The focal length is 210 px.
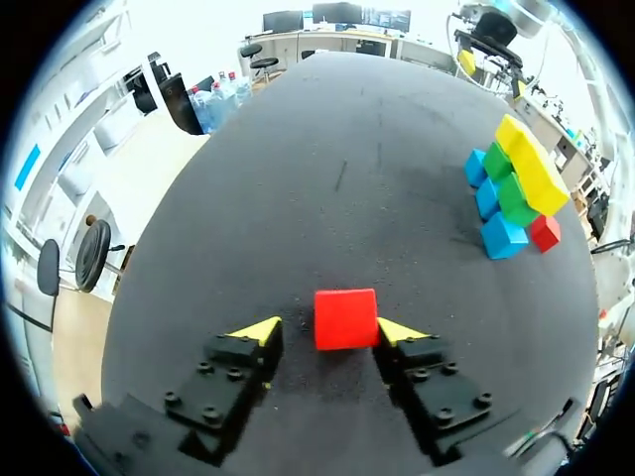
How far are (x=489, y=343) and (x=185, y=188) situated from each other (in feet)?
1.031

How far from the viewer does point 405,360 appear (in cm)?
6.4

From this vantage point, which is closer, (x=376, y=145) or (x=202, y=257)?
(x=202, y=257)

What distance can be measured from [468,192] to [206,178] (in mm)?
273

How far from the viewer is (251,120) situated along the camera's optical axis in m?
0.237

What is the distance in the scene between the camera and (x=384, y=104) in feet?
0.847

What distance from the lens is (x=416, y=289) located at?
133 mm

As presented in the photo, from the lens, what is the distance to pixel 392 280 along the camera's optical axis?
13.6 centimetres

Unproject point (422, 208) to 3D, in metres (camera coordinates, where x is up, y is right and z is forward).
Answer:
(0.029, 0.082, 0.165)

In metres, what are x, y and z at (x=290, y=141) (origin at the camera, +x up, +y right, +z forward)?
(0.111, -0.040, 0.208)

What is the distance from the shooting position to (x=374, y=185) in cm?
17.6

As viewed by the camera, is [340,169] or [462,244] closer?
[462,244]

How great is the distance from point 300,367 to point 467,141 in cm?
33.3

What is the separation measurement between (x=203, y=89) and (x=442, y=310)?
8.157ft

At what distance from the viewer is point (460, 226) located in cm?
15.7

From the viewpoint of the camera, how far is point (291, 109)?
0.247 m

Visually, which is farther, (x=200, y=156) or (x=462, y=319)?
(x=200, y=156)

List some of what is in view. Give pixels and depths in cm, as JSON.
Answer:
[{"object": "red cube", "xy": [346, 317], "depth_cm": 9.8}]
